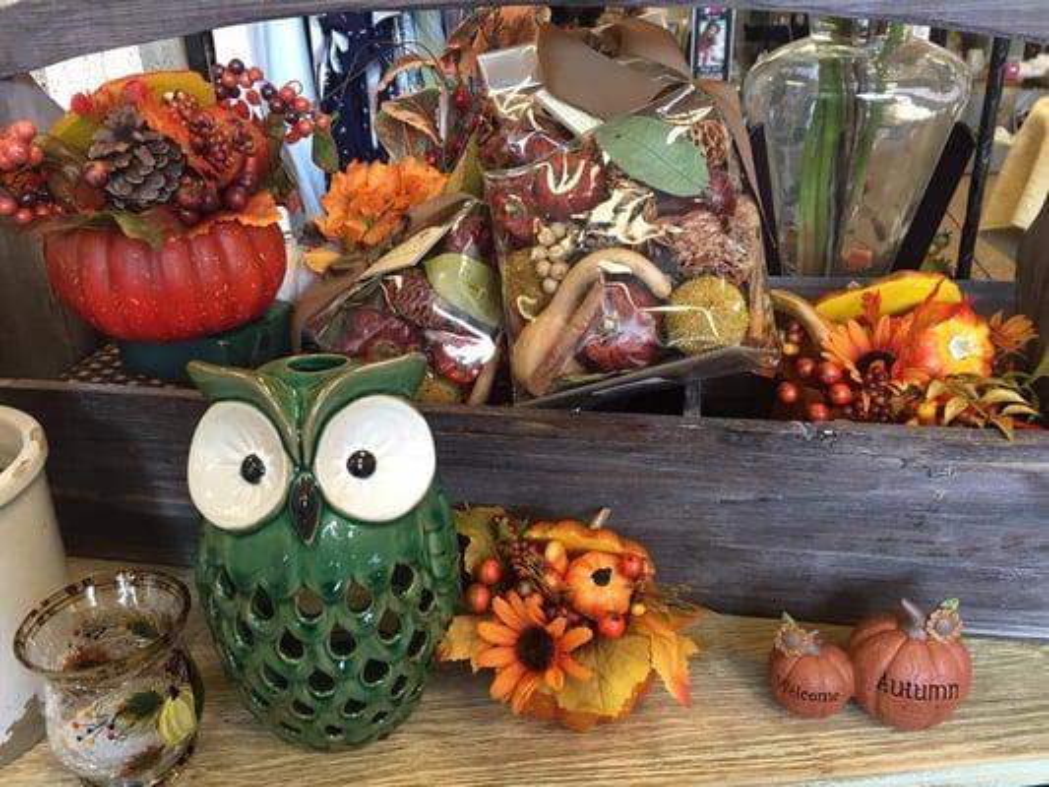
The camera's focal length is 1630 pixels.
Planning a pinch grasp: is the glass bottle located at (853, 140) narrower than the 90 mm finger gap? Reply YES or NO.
NO.
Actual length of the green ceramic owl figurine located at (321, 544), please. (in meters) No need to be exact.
It's 0.21 m long.
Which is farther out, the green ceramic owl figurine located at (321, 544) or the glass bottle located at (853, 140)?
The more distant is the glass bottle.
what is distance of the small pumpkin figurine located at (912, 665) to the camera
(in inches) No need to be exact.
Approximately 37 in.
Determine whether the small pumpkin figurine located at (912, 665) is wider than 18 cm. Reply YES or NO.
NO.
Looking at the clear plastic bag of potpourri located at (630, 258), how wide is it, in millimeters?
211 mm, roughly.
